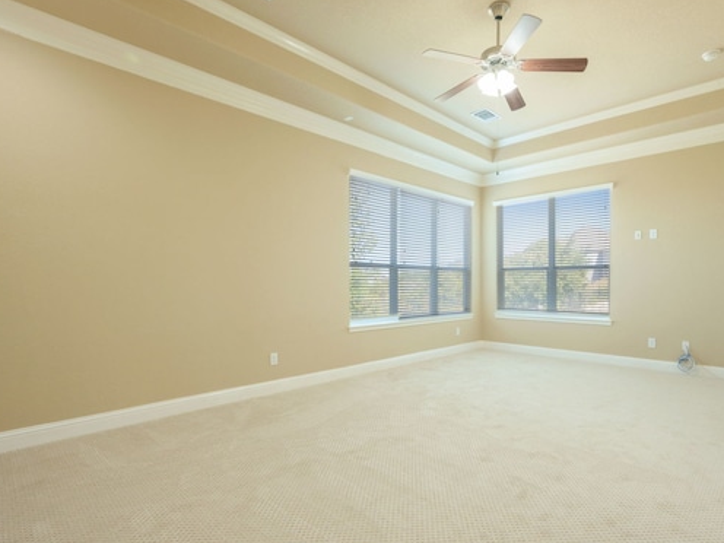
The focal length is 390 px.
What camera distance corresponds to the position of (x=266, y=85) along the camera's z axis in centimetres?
364

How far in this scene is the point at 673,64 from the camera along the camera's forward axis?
11.2 ft

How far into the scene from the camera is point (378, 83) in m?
4.09

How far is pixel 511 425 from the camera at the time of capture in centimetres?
288

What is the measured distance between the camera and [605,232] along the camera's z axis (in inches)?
197

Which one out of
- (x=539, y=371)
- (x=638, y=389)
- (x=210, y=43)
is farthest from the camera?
(x=539, y=371)

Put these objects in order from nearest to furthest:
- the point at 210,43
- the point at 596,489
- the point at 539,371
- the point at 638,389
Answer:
the point at 596,489 → the point at 210,43 → the point at 638,389 → the point at 539,371

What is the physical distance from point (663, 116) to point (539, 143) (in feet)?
4.72

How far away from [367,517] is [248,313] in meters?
2.39

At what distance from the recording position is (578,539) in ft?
5.10

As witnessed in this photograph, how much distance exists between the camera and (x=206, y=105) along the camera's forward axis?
11.8ft

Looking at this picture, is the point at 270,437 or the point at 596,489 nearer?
the point at 596,489

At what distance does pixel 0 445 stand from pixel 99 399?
21.3 inches

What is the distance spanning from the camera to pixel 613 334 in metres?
4.80

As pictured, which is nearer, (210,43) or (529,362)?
(210,43)

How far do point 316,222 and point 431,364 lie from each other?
2397mm

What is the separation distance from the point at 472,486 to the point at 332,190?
10.9 ft

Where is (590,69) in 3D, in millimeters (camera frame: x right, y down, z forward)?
(2199, -1936, 3600)

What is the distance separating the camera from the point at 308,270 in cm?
425

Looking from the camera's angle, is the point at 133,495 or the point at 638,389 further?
the point at 638,389

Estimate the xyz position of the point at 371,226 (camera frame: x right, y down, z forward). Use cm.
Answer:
(14, -55, 491)

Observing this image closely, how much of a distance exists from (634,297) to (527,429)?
3040mm

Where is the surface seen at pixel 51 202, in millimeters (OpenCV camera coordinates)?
(-2120, -472, 2942)
